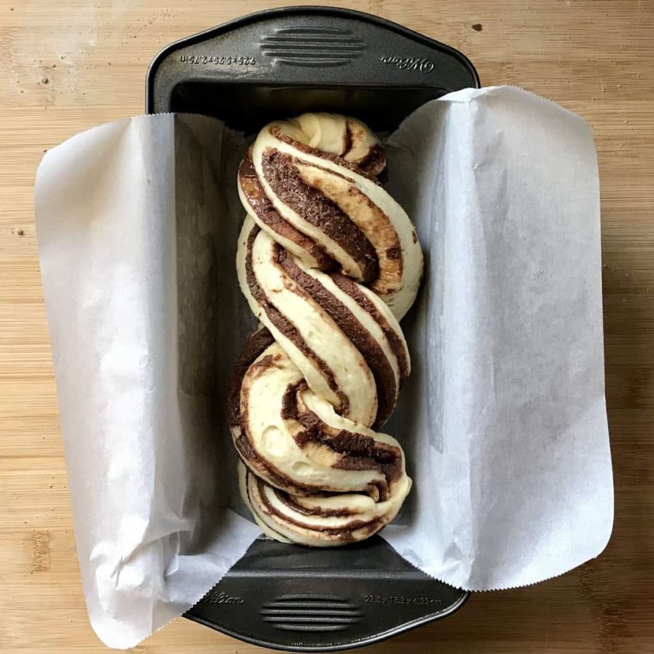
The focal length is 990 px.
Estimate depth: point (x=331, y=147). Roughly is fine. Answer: 19in
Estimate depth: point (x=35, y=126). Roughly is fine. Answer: 20in
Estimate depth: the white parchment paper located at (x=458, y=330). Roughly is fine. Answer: 18in
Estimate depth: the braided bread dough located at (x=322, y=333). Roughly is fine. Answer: 19in
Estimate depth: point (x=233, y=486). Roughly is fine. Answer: 21in
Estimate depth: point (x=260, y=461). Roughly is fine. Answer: 19in
